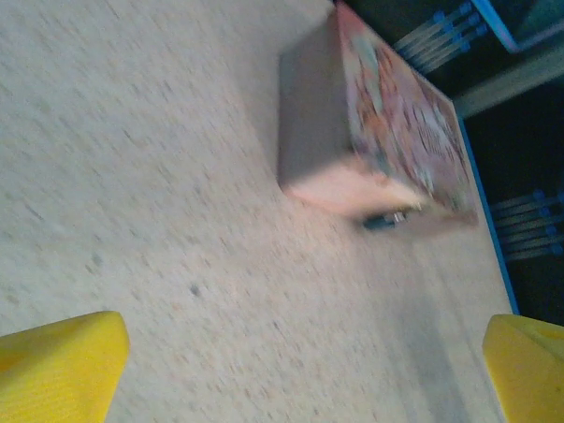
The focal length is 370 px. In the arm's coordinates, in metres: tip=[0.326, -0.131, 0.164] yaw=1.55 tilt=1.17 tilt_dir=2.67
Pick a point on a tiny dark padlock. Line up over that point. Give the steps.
Tiny dark padlock: at (385, 220)
Going straight down, the gripper lands at: (95, 361)
Gap right in the image: about 0.224 m
Gap up in the image: about 0.143 m
Image right, in the arm's axes = (cos(yaw), sin(yaw)) = (cos(1.55), sin(1.55)) = (0.021, 1.000)
Image up, in the arm's axes = (-sin(yaw), cos(yaw)) = (-1.000, 0.021)
Move = gap right * image right + gap up * image up = 0.224 * (0.021, 1.000) + 0.143 * (-1.000, 0.021) = (-0.138, 0.227) m
New position = tip + move = (0.326, -0.131) + (-0.138, 0.227) = (0.188, 0.096) m
Length of the move = sqrt((-0.138)^2 + 0.227^2) = 0.266 m
Already lined up (within 0.02 m)? 0.266 >= 0.02, so no
